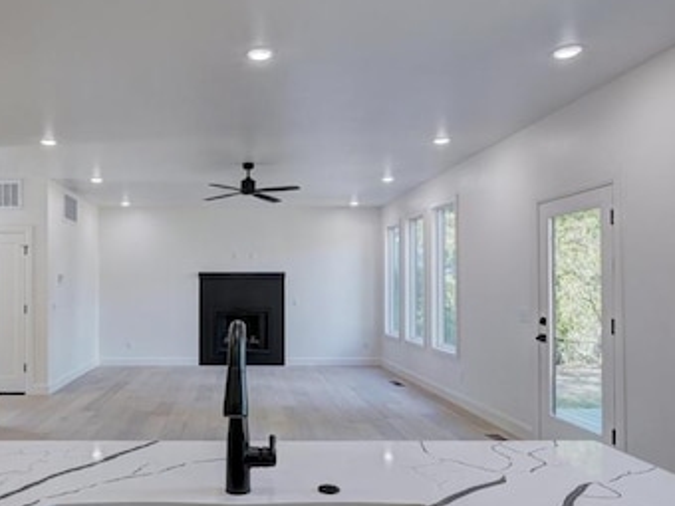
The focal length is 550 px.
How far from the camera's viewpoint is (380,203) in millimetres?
8907

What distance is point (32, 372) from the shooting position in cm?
589

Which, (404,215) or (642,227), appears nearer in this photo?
(642,227)

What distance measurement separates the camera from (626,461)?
140 cm

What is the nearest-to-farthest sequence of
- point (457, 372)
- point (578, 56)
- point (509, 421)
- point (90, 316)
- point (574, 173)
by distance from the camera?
point (578, 56) < point (574, 173) < point (509, 421) < point (457, 372) < point (90, 316)

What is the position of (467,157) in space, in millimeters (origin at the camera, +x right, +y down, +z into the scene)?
(1242, -943, 6015)

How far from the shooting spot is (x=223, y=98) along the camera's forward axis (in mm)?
3738

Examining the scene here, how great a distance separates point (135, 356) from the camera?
824 centimetres

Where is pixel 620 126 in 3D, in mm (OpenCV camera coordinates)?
(1681, -765, 3864)

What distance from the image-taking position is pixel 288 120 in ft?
14.2

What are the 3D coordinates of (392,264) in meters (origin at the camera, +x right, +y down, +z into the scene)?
(0.76, 0.21, 8.82)

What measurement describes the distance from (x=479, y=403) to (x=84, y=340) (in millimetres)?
5344

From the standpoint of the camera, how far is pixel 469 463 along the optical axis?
131 cm

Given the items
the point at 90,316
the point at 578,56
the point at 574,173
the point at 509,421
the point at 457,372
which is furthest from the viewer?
the point at 90,316

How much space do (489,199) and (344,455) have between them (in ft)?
15.0

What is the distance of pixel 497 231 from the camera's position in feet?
17.8

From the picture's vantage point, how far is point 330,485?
1105 mm

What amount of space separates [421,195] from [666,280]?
4151mm

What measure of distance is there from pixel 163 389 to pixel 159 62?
458 cm

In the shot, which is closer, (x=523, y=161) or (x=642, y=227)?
(x=642, y=227)

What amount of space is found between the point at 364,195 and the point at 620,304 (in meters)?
4.66

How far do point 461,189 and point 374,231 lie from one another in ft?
10.0
